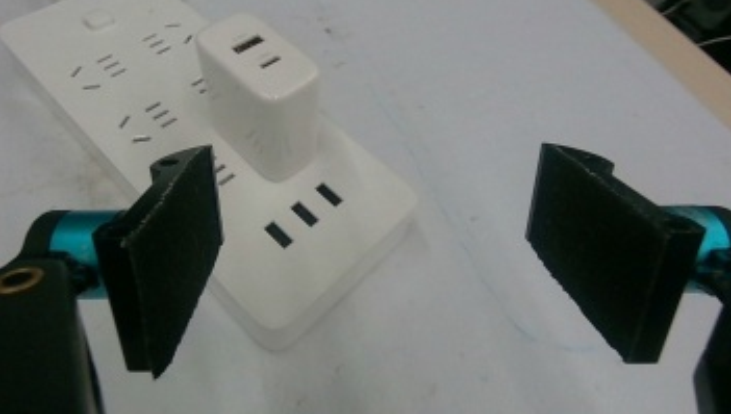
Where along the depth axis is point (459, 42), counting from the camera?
30.2 cm

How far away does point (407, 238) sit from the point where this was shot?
21.9 cm

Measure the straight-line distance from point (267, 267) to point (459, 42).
21.2 cm

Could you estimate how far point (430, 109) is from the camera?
26.5 cm

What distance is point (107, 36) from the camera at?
22.0 cm

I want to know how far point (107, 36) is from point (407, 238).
18.2 cm

